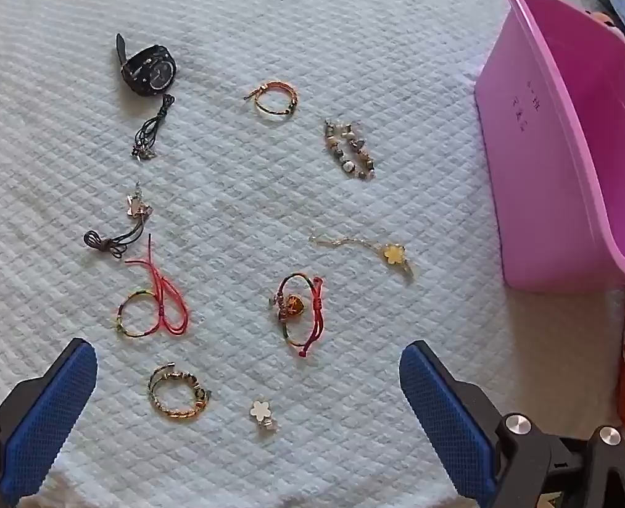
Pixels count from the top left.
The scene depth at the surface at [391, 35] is 0.485 metres.
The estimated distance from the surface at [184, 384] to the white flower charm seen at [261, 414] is 0.080 metres.
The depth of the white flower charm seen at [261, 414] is 0.334 metres.
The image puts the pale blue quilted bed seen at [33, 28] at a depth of 0.419 metres.
